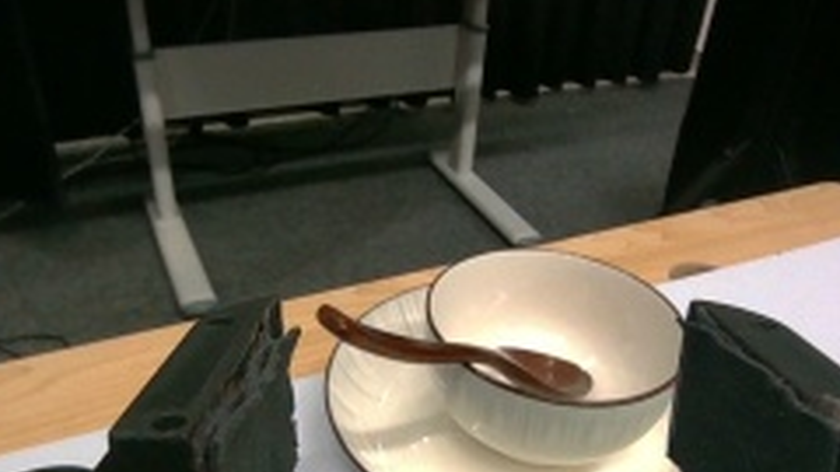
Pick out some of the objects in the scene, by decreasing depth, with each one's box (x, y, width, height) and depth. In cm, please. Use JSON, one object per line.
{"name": "white bowl", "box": [427, 248, 255, 217], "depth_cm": 36.2}
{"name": "brown wooden spoon", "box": [315, 304, 277, 95], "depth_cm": 35.0}

